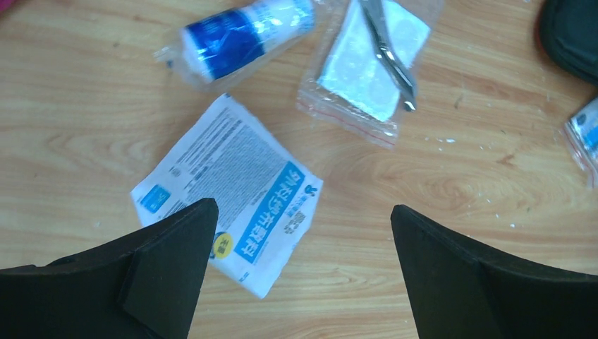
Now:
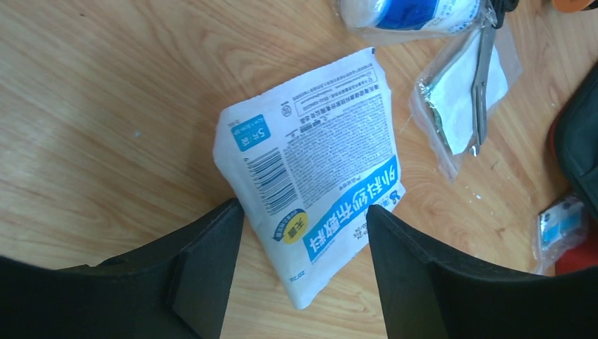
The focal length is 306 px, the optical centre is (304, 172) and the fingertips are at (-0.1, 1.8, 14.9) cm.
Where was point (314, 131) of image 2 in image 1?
[207, 175]
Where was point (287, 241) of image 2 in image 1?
[220, 257]
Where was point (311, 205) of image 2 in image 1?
[230, 225]
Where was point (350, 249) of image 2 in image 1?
[287, 243]
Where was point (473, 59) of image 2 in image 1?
[364, 27]
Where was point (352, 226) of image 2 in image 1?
[279, 226]
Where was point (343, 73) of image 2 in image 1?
[206, 126]
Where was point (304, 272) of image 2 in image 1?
[248, 272]
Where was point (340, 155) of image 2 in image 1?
[238, 181]
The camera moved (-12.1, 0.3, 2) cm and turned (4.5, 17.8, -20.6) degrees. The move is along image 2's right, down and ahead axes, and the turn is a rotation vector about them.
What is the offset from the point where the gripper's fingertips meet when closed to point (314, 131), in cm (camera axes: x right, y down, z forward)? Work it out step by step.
Same point in image 1: (207, 175)
Lens distortion: small
Corrected for the turn = (207, 175) rotated by (-4.5, -17.8, 20.6) degrees = (91, 142)
Shift in x = 91 − 314 = -223 px
Pixels from centre = 91 − 304 = -213 px
Depth = (focal length × move right − pixels from centre × move ahead) / shift = (306 × (-12.1) − (-213) × 2) / (-223) = (-3702.6 − (-426)) / (-223) = -3276.6 / (-223) = 14.7 cm
Right of the camera = (x − centre x) × depth / focal length = (314 − 304) × 14.7 / 306 = 0.5 cm
Down from the camera = (y − centre y) × depth / focal length = (131 − 172) × 14.7 / 306 = -2.0 cm
From the fingertips = (right, down, depth) − fingertips = (0.5, -2.0, 14.7) − (-0.1, 1.8, 14.9) = (0.6, -3.8, -0.2) cm
If I closed now, would that point be between the fingertips? no
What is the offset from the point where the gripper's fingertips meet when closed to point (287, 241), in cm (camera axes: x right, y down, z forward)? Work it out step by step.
Same point in image 1: (220, 257)
Lens distortion: small
Corrected for the turn = (220, 257) rotated by (-4.5, -17.8, 20.6) degrees = (66, 239)
Shift in x = 66 − 287 = -221 px
Pixels from centre = 66 − 304 = -238 px
Depth = (focal length × move right − pixels from centre × move ahead) / shift = (306 × (-12.1) − (-238) × 2) / (-221) = (-3702.6 − (-476)) / (-221) = -3226.6 / (-221) = 14.6 cm
Right of the camera = (x − centre x) × depth / focal length = (287 − 304) × 14.6 / 306 = -0.8 cm
Down from the camera = (y − centre y) × depth / focal length = (241 − 172) × 14.6 / 306 = 3.3 cm
From the fingertips = (right, down, depth) − fingertips = (-0.8, 3.3, 14.6) − (-0.1, 1.8, 14.9) = (-0.7, 1.5, -0.3) cm
If I closed now, would that point be between the fingertips? yes
